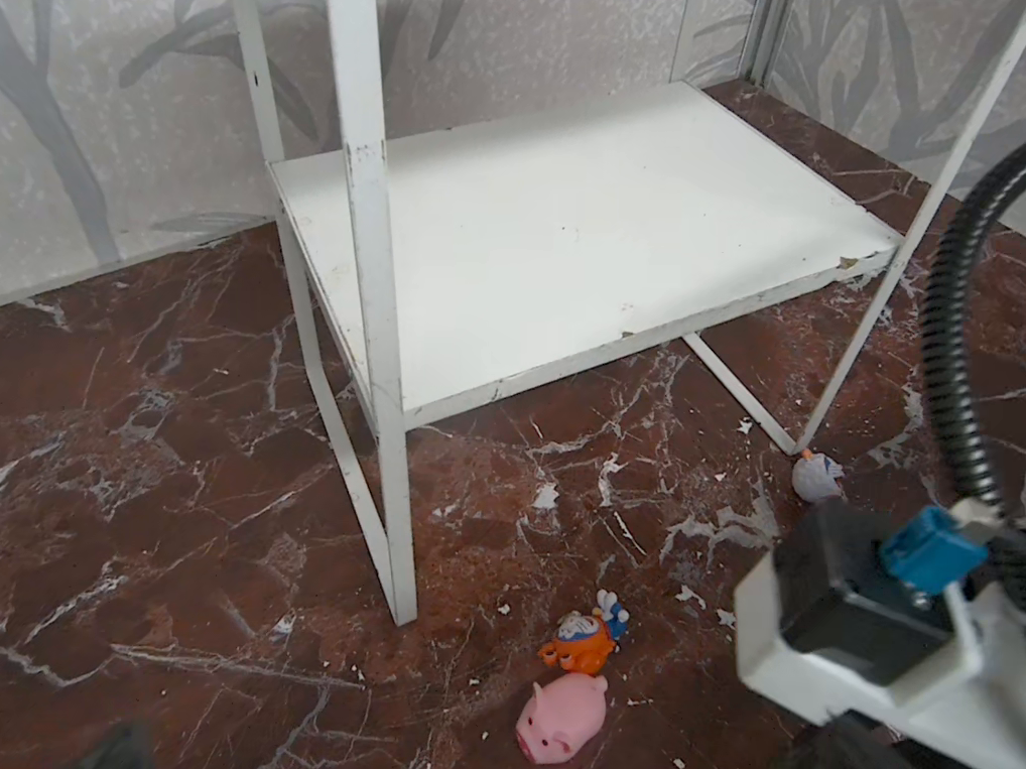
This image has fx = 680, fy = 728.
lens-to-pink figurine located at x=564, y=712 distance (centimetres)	32.9
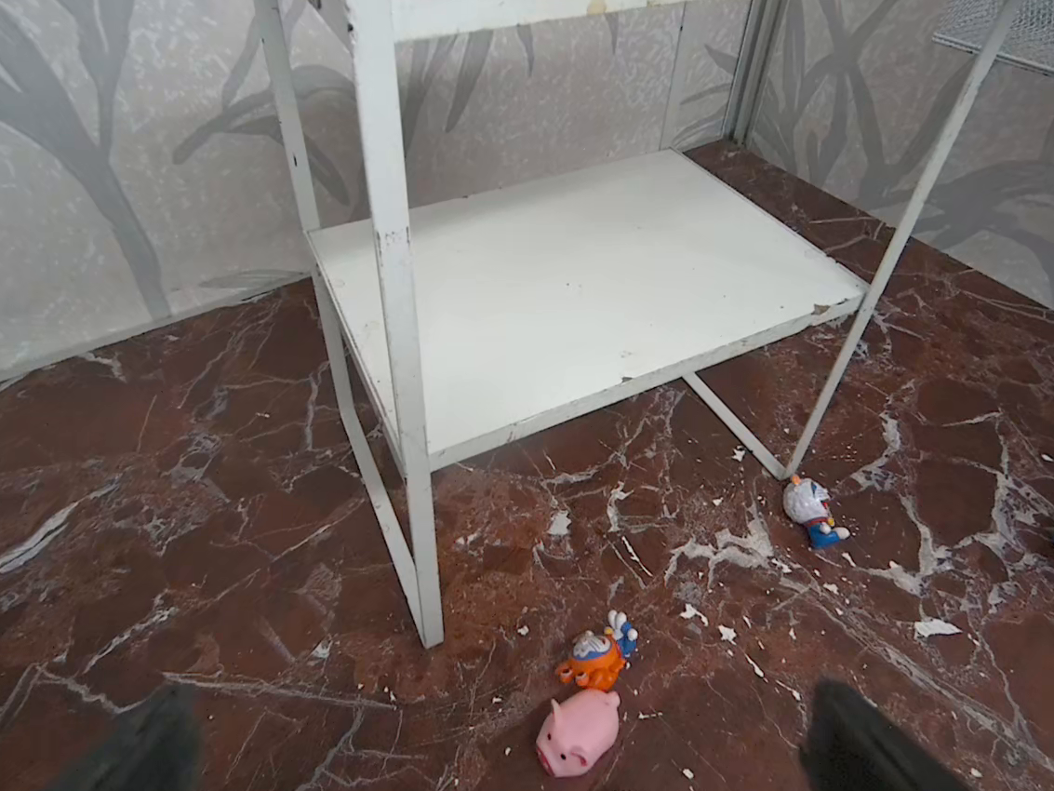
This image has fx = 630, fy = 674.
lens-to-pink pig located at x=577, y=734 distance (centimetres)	32.8
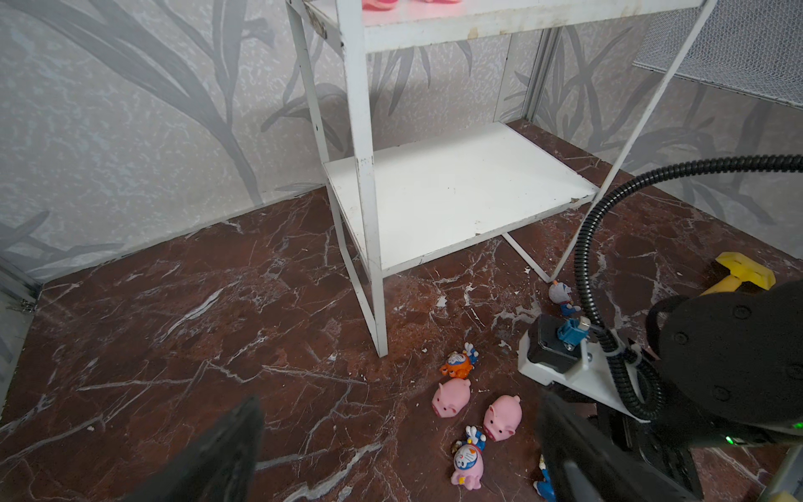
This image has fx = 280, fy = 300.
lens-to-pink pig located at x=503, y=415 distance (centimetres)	30.7
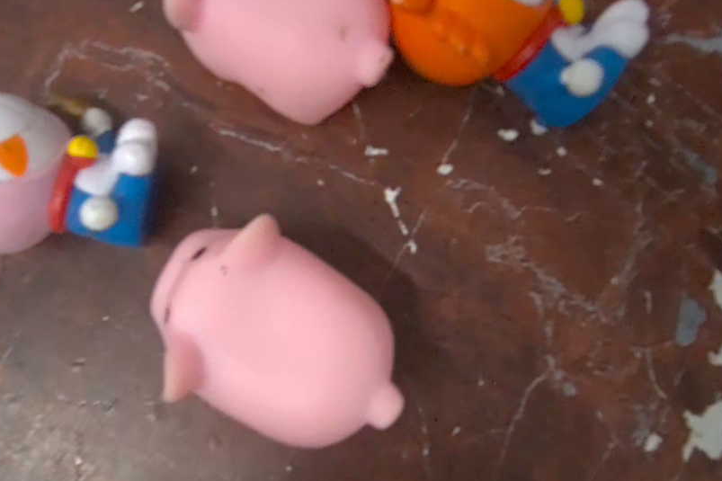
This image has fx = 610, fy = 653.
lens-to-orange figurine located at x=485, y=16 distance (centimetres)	10.2
